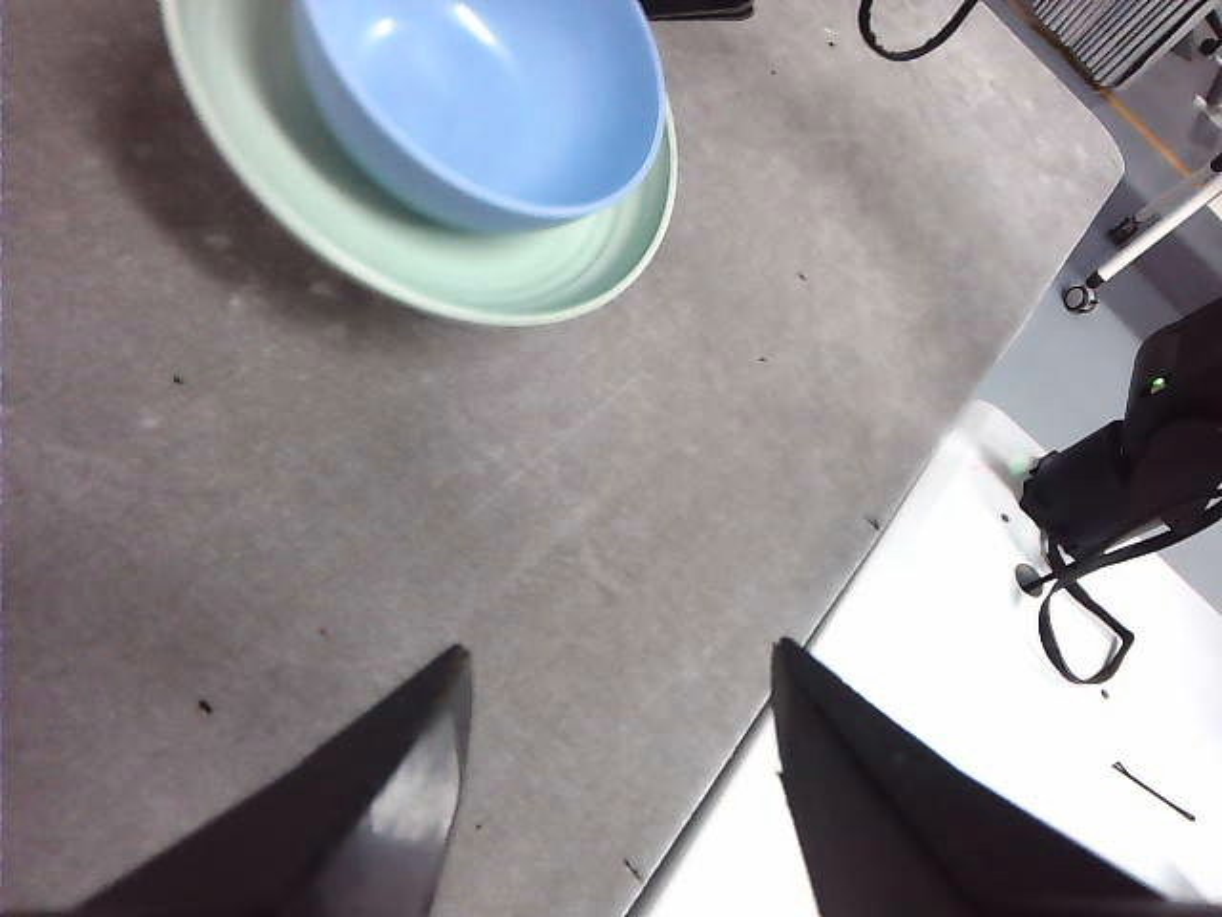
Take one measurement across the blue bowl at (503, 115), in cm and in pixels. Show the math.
Actual size ~ 14.4 cm
Edge pixels: (323, 115), (665, 115)
Size in the image = 665 - 323 = 342 px
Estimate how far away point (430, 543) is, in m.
0.340
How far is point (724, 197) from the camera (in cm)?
52.7
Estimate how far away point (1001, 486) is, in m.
0.517
